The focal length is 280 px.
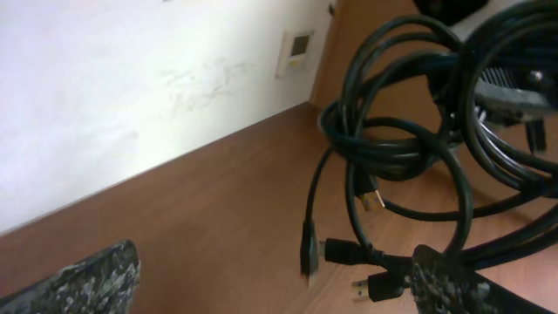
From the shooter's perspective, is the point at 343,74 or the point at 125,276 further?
the point at 343,74

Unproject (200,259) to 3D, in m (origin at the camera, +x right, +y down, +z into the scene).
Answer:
(-0.129, 0.166, 0.459)

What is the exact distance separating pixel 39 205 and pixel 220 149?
35.8 centimetres

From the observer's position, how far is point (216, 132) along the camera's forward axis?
706mm

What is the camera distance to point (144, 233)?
1.557 feet

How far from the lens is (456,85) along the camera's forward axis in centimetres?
15.8

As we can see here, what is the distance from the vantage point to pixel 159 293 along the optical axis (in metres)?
0.404

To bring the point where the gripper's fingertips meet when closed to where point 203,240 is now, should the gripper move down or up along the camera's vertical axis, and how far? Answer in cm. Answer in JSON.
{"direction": "down", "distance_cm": 10.9}

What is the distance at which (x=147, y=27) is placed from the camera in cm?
44.4

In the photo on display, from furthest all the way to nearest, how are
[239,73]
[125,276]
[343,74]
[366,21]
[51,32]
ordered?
[343,74] > [366,21] > [239,73] > [51,32] > [125,276]

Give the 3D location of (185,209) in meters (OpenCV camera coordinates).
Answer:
(-0.178, 0.098, 0.532)

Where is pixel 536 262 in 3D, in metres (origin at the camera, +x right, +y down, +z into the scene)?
(0.560, 0.229, 0.611)

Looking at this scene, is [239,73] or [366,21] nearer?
[239,73]

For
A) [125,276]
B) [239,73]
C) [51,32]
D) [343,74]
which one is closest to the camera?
[125,276]

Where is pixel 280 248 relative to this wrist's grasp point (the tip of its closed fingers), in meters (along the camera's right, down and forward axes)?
(0.002, 0.129, 0.413)

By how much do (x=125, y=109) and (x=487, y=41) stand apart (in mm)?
503

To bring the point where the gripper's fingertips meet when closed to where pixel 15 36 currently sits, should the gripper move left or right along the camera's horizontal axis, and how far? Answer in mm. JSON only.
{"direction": "left", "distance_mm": 308}

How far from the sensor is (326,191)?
2.160 ft

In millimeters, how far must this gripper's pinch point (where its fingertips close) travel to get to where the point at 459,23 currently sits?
232

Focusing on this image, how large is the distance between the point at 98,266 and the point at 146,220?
1.540 ft

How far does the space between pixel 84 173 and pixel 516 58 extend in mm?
577

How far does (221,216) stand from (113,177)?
0.217 metres

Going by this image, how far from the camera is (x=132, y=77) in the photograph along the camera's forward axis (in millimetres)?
464

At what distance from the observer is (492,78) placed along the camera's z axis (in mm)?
185

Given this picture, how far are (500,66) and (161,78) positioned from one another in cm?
49.0

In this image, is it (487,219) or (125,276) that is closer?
(125,276)

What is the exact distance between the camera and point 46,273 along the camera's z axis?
1.292ft
